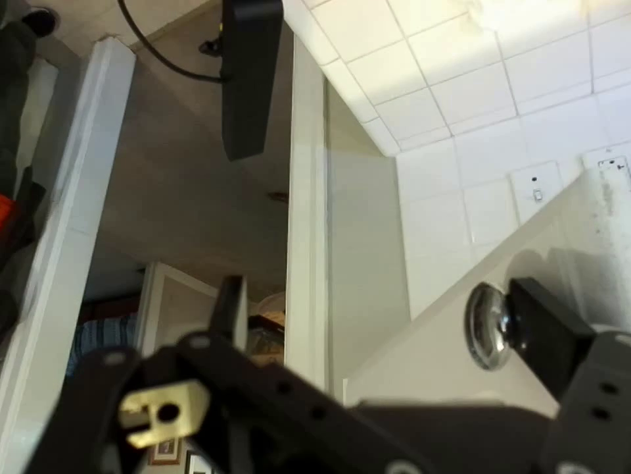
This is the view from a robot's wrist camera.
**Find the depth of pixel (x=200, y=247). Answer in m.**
3.760 m.

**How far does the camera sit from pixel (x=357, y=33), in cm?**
70.2 cm.

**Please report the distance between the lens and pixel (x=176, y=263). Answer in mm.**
4048 mm.

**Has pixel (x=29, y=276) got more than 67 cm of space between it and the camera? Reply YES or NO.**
YES.

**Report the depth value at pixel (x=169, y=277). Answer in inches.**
166.5 in.

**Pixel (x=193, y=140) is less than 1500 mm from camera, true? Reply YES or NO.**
NO.

